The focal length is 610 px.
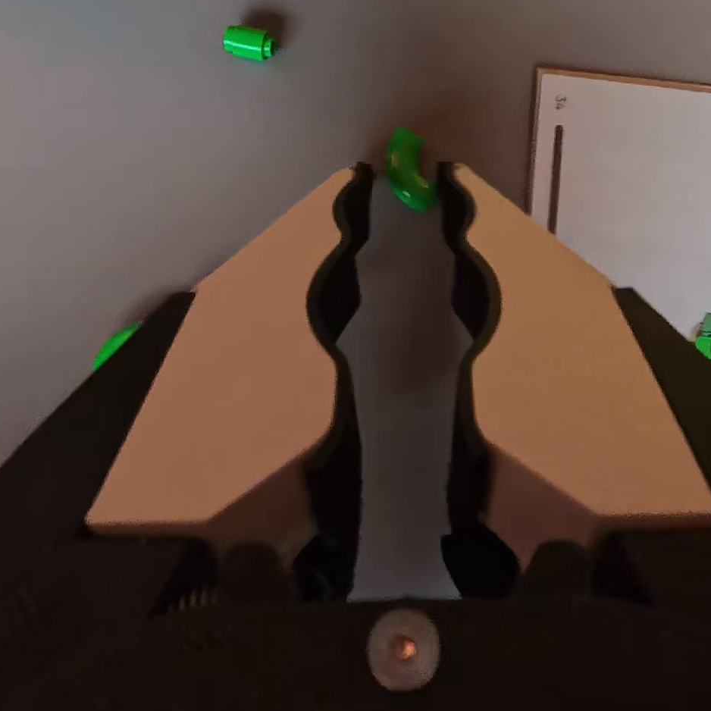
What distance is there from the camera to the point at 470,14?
0.467 ft

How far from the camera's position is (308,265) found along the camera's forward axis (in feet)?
0.33

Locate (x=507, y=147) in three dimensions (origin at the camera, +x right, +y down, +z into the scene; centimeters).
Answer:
(3.9, -5.4, 14.6)

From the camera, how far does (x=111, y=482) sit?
0.07 metres

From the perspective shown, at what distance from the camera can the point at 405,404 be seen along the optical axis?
0.15 meters

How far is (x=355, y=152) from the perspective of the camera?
0.15 metres

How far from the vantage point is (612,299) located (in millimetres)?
89

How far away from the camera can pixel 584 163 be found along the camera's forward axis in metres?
0.14

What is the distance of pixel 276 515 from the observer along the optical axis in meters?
0.07

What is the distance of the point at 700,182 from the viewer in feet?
0.47

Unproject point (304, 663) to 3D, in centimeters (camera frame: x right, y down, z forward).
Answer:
(-0.3, 2.3, 5.7)
